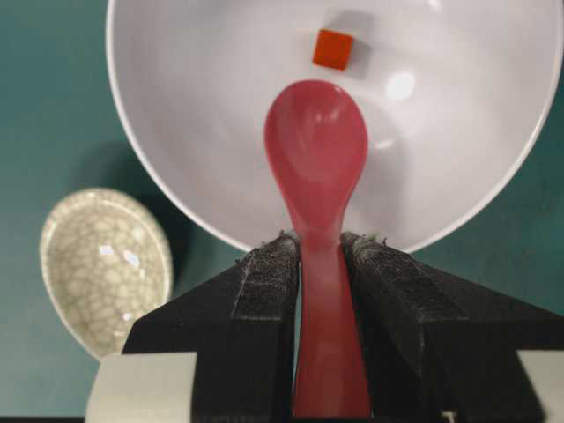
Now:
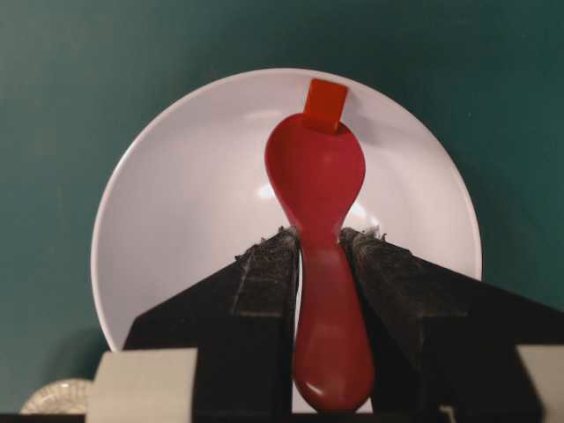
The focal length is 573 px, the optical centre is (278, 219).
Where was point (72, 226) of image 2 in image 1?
[91, 22]
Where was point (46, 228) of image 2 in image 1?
[62, 23]
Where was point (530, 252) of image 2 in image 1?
out of view
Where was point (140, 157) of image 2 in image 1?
out of view
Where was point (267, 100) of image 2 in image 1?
out of view
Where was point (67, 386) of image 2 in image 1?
[93, 195]
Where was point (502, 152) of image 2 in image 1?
out of view
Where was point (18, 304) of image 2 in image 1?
[38, 110]
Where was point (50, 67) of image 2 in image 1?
out of view
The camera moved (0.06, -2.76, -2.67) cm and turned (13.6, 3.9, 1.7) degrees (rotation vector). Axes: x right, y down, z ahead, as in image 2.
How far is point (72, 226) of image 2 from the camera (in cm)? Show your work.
Same point in image 1: (91, 22)
Lens distortion: small
With the camera's turn undone = (91, 22) rotated by (-13.6, -3.9, -1.7) degrees = (54, 168)
Shift in y = 168 - 226 = -58 px
Pixels from centre = 168 - 219 = -51 px
Depth = (focal length · move down - pixels from centre · move ahead) / shift = (573 · (-2.76) - (-51) · (-2.67)) / (-58) = (-1581.48 - 136.17) / (-58) = -1717.65 / (-58) = 29.6 cm
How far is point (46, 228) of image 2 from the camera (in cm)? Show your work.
Same point in image 1: (62, 23)
Lens distortion: small
With the camera's turn undone = (62, 23) rotated by (-13.6, -3.9, -1.7) degrees = (24, 170)
Shift in y = 170 - 228 = -58 px
Pixels from centre = 170 - 219 = -49 px
Depth = (focal length · move down - pixels from centre · move ahead) / shift = (573 · (-2.76) - (-49) · (-2.67)) / (-58) = (-1581.48 - 130.83) / (-58) = -1712.31 / (-58) = 29.5 cm
